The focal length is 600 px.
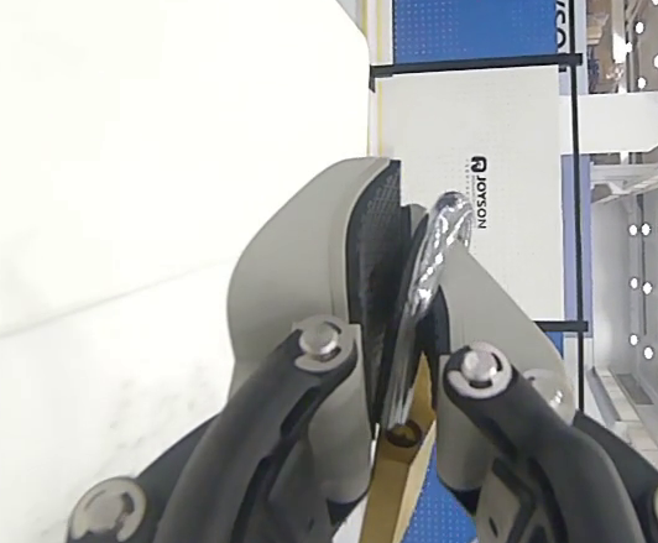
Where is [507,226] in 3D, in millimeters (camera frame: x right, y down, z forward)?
(928, -228, 2985)

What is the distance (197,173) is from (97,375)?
13.0 centimetres

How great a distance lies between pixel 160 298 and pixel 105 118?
9.9 cm

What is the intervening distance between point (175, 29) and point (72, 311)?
163 mm

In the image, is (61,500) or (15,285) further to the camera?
(61,500)

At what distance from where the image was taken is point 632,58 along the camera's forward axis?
6.738m

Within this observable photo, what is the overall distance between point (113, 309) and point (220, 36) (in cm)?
18.6

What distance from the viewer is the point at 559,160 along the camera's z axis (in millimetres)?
2866

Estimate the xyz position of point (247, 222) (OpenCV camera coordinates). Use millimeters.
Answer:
(-56, -35, 429)

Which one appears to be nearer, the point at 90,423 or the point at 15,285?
the point at 15,285

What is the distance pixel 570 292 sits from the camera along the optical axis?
2917mm

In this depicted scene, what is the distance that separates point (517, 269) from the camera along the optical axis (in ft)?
9.796

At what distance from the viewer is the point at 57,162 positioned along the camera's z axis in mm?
261

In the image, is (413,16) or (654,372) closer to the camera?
(413,16)

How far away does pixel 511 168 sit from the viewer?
9.676ft

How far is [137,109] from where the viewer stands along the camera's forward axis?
30.7cm

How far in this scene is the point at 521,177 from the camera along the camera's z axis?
2.939m
